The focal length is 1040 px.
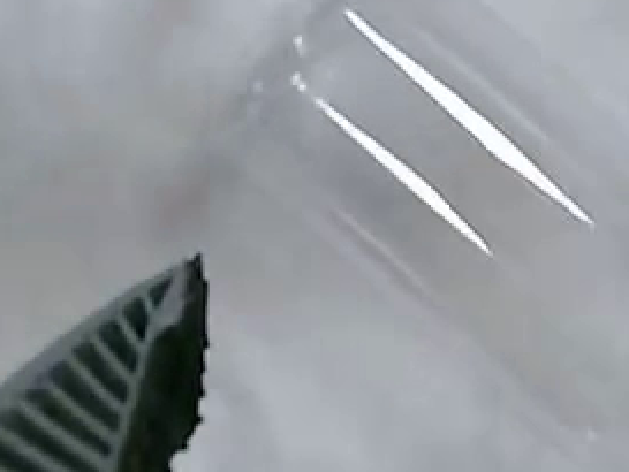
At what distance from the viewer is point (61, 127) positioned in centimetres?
18.6

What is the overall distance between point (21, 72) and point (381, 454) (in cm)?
9.3

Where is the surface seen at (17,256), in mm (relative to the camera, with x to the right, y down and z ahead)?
(-55, 4, 191)

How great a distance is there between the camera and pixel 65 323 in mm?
191

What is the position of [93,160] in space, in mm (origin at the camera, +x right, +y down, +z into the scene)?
(-40, -14, 186)

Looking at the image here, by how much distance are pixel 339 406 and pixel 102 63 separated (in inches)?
2.89

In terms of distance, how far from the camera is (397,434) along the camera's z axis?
0.183 m

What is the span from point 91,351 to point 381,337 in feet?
0.245

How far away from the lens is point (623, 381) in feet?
0.573

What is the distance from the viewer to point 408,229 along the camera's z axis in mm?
177

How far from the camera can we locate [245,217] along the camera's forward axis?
182mm

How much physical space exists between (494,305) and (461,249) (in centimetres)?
1.1

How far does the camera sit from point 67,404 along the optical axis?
0.107 m

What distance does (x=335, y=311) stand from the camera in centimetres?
18.1

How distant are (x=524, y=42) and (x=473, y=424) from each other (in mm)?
65

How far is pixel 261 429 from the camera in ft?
0.613

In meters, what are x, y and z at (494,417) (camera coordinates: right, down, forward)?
(0.030, 0.030, 0.179)
